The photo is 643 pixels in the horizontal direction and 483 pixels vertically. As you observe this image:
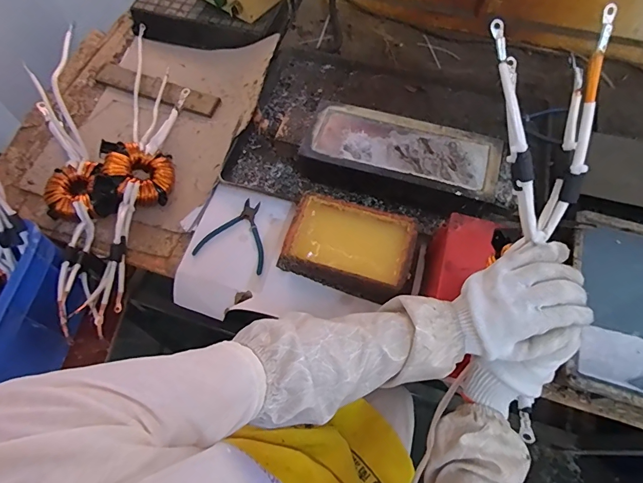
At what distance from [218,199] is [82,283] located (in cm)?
28.2

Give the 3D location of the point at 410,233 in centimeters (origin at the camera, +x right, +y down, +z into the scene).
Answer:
(14.7, -1.3, 67.0)

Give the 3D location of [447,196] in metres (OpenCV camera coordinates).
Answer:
(0.221, -0.079, 0.714)

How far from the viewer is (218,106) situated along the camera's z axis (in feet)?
2.93

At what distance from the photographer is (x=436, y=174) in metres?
0.69

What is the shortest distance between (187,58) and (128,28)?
0.644 ft

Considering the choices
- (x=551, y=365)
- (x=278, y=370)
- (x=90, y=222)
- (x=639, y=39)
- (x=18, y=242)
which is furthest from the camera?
(x=639, y=39)

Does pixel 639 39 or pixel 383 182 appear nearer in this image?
pixel 383 182

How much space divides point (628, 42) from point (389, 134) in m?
0.69

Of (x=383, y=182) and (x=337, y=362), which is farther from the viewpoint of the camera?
(x=383, y=182)

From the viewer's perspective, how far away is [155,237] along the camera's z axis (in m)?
0.76

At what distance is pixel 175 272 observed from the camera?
70.1cm

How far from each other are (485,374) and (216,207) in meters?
0.52

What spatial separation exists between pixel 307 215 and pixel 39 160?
0.59 meters

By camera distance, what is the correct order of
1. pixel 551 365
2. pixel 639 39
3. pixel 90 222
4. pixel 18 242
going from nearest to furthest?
1. pixel 551 365
2. pixel 18 242
3. pixel 90 222
4. pixel 639 39

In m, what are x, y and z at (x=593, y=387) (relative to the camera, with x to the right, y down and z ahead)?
(0.371, 0.199, 0.554)

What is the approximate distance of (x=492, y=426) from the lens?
1.422ft

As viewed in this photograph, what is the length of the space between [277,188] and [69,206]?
37.8 cm

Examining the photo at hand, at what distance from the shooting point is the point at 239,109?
86.6 cm

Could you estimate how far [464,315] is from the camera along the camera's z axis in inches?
17.59

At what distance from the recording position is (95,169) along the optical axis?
0.77 metres

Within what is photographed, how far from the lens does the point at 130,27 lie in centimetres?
100.7

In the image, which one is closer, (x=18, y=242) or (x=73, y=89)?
(x=18, y=242)
